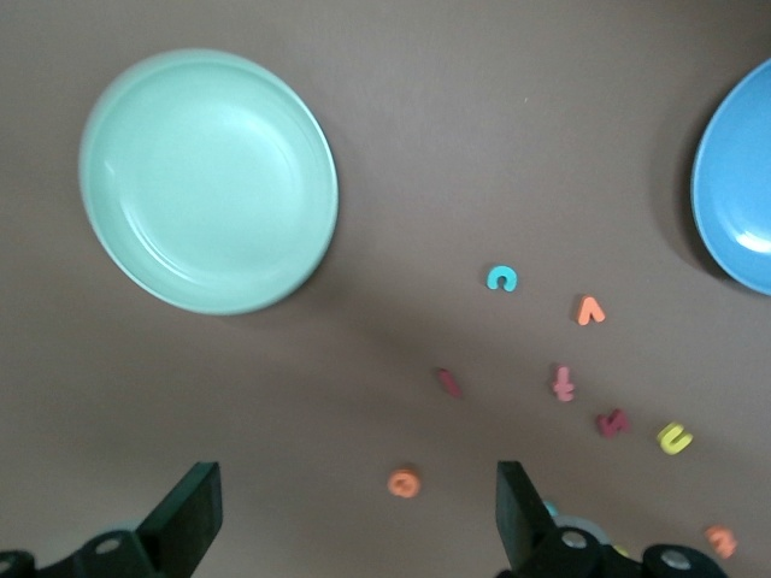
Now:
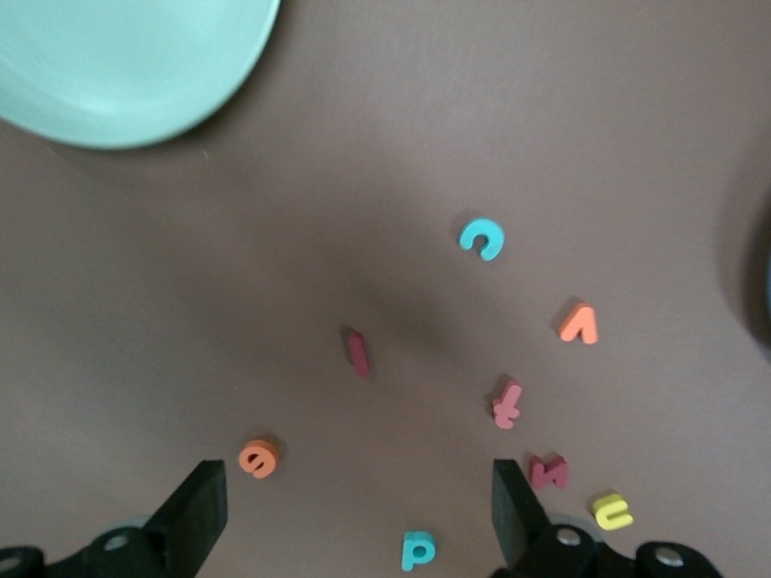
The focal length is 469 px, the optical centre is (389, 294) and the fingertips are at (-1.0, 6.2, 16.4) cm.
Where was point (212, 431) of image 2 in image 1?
[364, 473]
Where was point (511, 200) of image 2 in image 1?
[511, 247]
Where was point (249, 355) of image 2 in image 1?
[376, 409]
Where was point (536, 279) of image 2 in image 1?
[547, 291]
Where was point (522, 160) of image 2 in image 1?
[508, 221]
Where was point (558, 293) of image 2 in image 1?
[565, 295]
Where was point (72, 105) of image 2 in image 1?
[228, 291]
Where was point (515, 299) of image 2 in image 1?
[538, 309]
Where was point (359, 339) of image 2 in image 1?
[445, 373]
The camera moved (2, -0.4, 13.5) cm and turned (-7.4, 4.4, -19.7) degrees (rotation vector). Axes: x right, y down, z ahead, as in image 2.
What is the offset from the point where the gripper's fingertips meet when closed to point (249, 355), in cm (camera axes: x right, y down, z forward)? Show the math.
Same point in image 1: (376, 409)
Lens distortion: small
Without the rotation = (376, 409) rotated by (7.4, -4.4, 19.7) degrees = (314, 331)
Disparity in x = 314 - 249 = 65 px
Pixels from centre = 314 - 389 = -75 px
Depth = (focal length * move right - pixels from centre * move ahead) / disparity = (469 * 2 - (-75) * 13.5) / 65 = (938 - (-1012.5)) / 65 = 1950.5 / 65 = 30.0 cm
Right of the camera = (x - centre x) * depth / focal length = (249 - 389) * 30.0 / 469 = -9.0 cm
Down from the camera = (y - centre y) * depth / focal length = (355 - 294) * 30.0 / 469 = 3.9 cm
From the fingertips = (right, down, depth) - fingertips = (-9.0, 3.9, 30.0) - (-1.0, 6.2, 16.4) = (-8.0, -2.3, 13.6) cm
If I closed now, would that point be between the fingertips? no
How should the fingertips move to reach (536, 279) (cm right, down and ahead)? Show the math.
Same point in image 1: (547, 291)
Lens distortion: small
Without the rotation = (547, 291) rotated by (7.4, -4.4, 19.7) degrees = (511, 279)
Disparity in x = 511 - 536 = -25 px
Pixels from centre = 511 - 389 = 122 px
Depth = (focal length * move right - pixels from centre * move ahead) / disparity = (469 * 2 - 122 * 13.5) / (-25) = (938 - 1647) / (-25) = -709 / (-25) = 28.4 cm
Right of the camera = (x - centre x) * depth / focal length = (536 - 389) * 28.4 / 469 = 8.9 cm
Down from the camera = (y - centre y) * depth / focal length = (279 - 294) * 28.4 / 469 = -0.9 cm
From the fingertips = (right, down, depth) - fingertips = (8.9, -0.9, 28.4) - (-1.0, 6.2, 16.4) = (9.9, -7.1, 12.0) cm
If I closed now, would that point be between the fingertips? no
